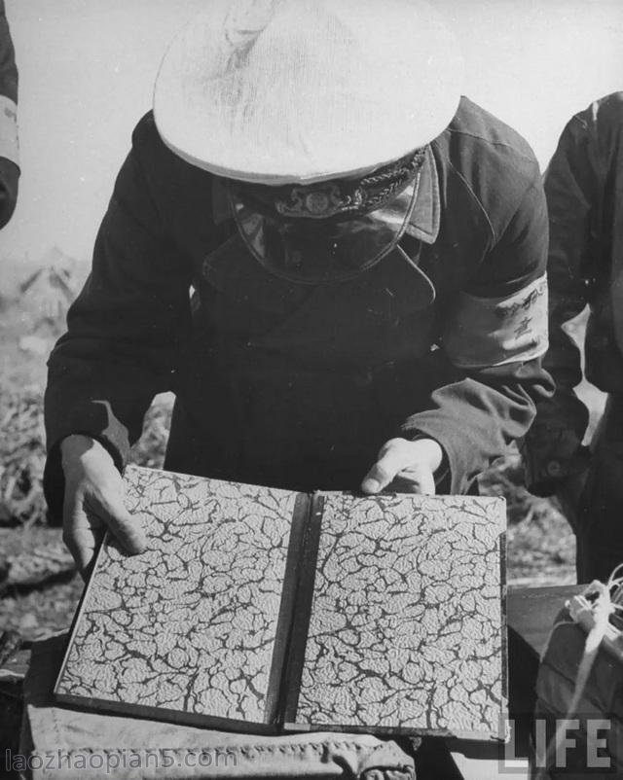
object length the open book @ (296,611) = 0.40 m
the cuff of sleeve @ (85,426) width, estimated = 0.12 m
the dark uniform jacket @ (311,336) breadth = 0.55 m
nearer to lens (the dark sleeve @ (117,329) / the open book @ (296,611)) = the open book
